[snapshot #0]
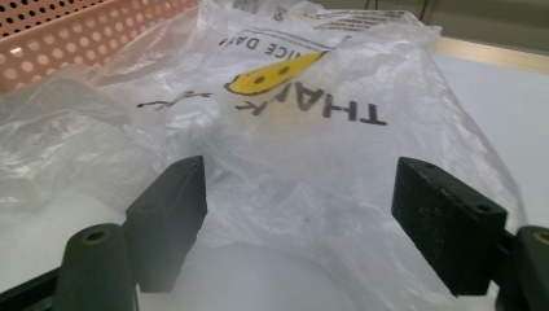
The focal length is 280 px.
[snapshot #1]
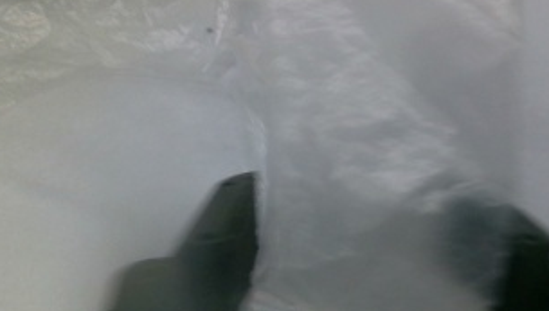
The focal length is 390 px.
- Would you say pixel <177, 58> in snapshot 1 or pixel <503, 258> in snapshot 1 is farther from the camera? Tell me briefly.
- Pixel <177, 58> in snapshot 1 is deeper.
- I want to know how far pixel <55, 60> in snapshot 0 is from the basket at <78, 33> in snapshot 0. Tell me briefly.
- About 3.7 centimetres, straight-line.
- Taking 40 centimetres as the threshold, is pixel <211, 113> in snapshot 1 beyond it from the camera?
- No.
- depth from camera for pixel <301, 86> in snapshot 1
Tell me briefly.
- That's 16.3 centimetres.
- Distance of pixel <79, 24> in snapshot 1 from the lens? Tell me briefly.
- I'd say 19.0 centimetres.
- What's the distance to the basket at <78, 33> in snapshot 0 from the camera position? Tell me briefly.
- 29.3 centimetres or so.
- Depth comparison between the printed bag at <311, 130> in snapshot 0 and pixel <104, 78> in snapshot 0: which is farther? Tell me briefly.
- Pixel <104, 78> in snapshot 0 is the more distant one.
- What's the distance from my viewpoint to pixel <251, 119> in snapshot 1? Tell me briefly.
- Pixel <251, 119> in snapshot 1 sits about 15.9 centimetres away.
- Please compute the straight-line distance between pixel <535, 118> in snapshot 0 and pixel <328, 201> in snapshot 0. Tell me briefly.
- Roughly 22.8 centimetres.
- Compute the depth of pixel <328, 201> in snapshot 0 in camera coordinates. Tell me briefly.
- The depth is 21.4 centimetres.
